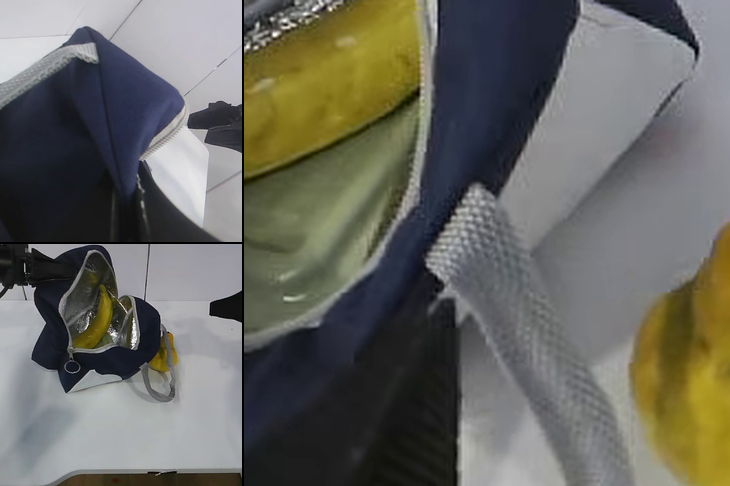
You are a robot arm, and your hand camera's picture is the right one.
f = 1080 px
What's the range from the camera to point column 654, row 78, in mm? Around 373 mm.
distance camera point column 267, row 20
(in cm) It's 43.8 cm away.
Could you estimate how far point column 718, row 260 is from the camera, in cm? Roughly 26.6 cm.
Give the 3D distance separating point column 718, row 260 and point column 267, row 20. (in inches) Around 9.5 in.
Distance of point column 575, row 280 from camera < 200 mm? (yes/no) No
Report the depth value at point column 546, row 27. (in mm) Roughly 240 mm.
